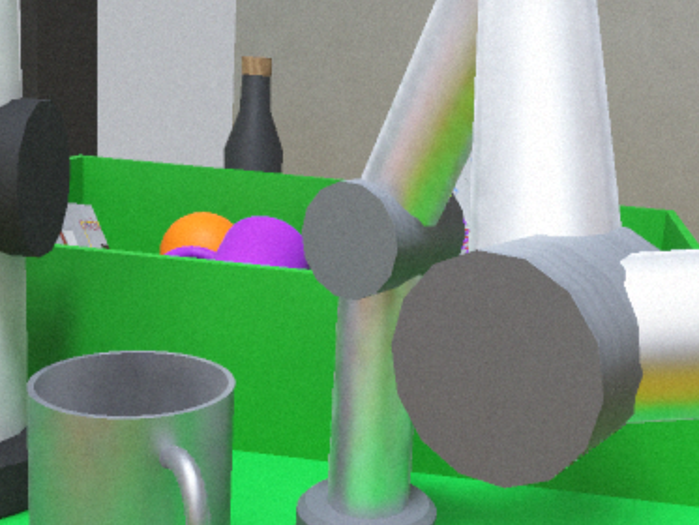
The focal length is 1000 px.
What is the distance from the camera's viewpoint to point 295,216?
1.009 m

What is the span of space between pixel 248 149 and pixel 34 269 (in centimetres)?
40.7

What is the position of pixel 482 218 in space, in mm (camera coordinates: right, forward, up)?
(35, 257, 11)

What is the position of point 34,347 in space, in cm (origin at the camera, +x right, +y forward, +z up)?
(-19.9, 65.2, -5.4)

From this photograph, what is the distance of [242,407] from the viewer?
0.632 m

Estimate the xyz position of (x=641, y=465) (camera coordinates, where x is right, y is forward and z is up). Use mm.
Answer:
(176, 589, -123)

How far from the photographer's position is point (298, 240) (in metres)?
0.736

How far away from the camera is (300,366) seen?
0.619m

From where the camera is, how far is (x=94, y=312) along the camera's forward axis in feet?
2.095

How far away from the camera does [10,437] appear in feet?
1.830

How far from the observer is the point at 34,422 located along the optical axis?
1.453 feet

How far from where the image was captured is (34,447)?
44.6 cm

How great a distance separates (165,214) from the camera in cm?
103.6

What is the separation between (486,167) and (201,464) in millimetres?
234
